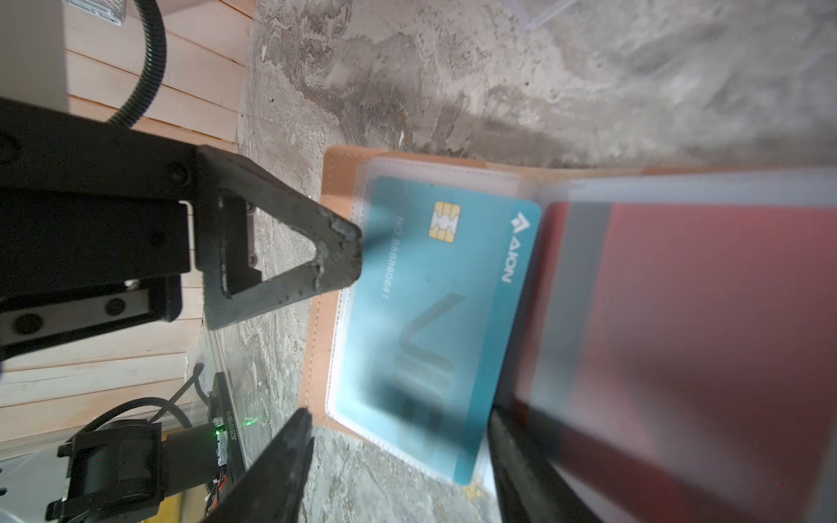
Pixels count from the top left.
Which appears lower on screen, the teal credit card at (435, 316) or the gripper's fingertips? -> the gripper's fingertips
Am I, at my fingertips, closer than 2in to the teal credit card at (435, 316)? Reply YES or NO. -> YES
